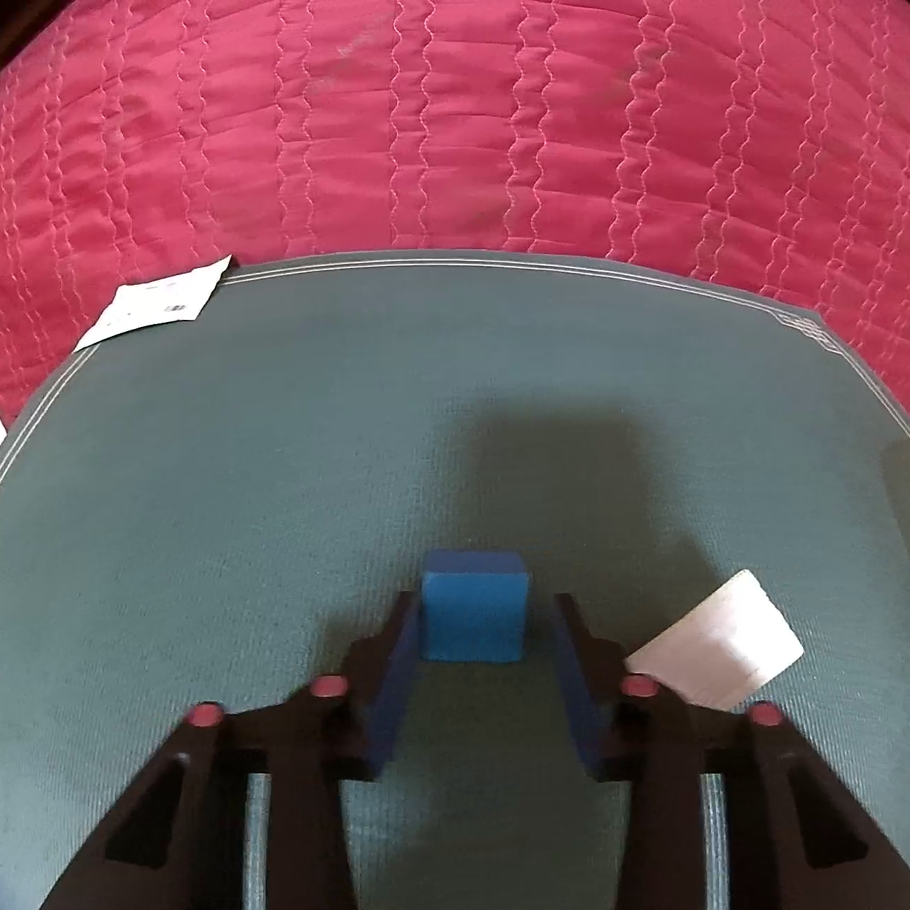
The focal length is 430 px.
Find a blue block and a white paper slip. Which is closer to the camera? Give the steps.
Blue block: pixel (476, 595), depth ≈ 11.5 cm
White paper slip: pixel (176, 298), depth ≈ 26.6 cm
Depths: 11.5 < 26.6
Closer: blue block
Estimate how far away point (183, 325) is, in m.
0.25
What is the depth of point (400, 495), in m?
0.16
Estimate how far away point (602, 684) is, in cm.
7.8
